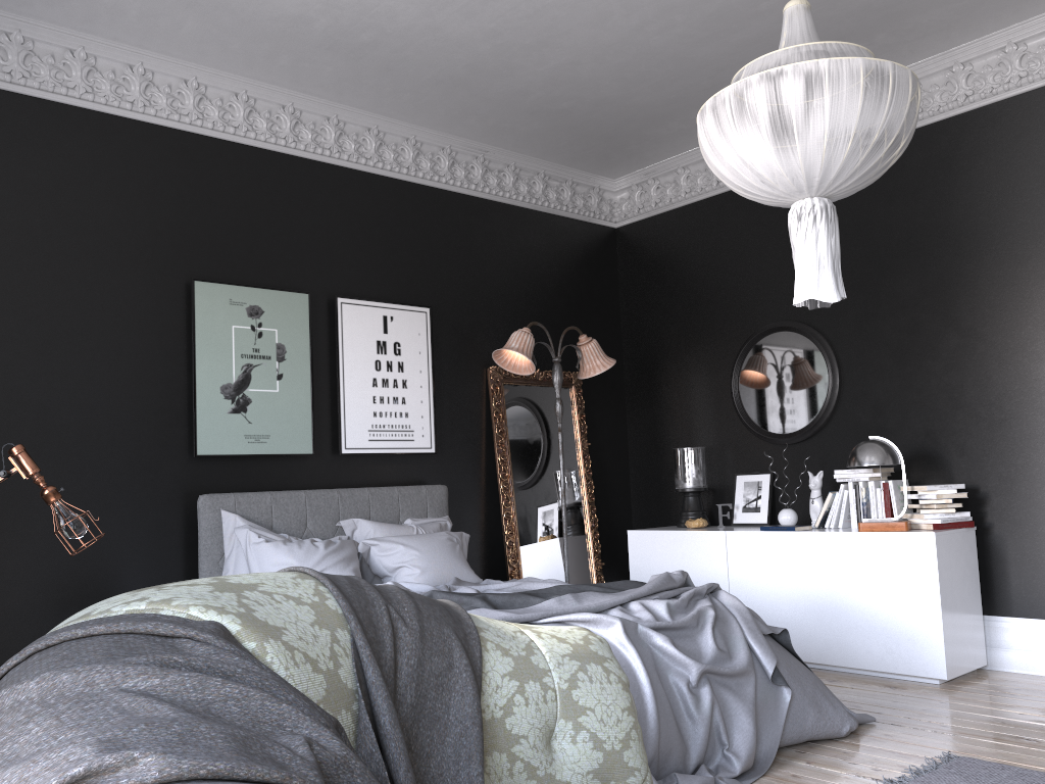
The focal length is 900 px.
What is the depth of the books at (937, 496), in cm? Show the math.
Edges: (908, 497), (967, 495)
Real size ≈ 37.2 cm
Size in pixels = √((967 − 908)² + (497 − 495)²) = 59 px
Distance from the camera = focal length × real size / size in pixels = 900 × 37.2 / 59 = 567.5 cm
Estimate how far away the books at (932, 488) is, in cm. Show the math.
Edges: (907, 489), (965, 487)
Real size ≈ 36.5 cm
Size in pixels = √((965 − 907)² + (489 − 487)²) = 58 px
Distance from the camera = focal length × real size / size in pixels = 900 × 36.5 / 58 = 566.4 cm
